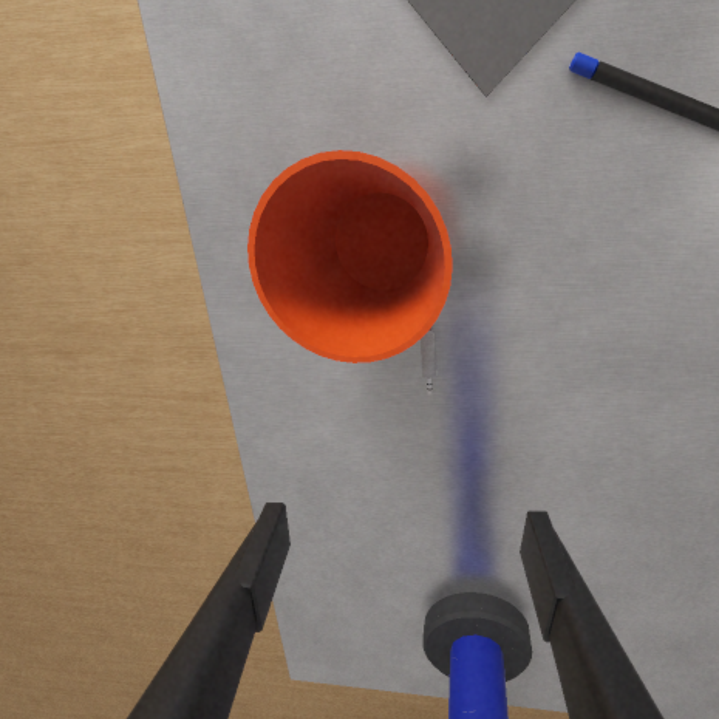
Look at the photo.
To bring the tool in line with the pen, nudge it right.
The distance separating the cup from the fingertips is 0.178 metres.
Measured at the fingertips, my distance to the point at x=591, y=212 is 0.199 metres.
